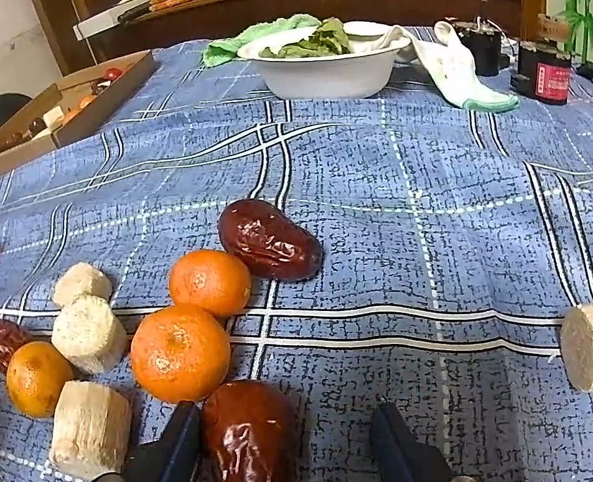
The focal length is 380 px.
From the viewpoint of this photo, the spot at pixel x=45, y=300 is 0.189 metres away.
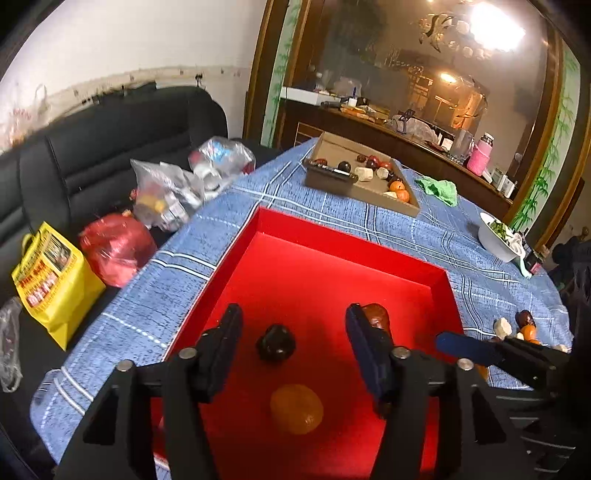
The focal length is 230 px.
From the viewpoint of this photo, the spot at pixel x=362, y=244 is 0.229 metres away.
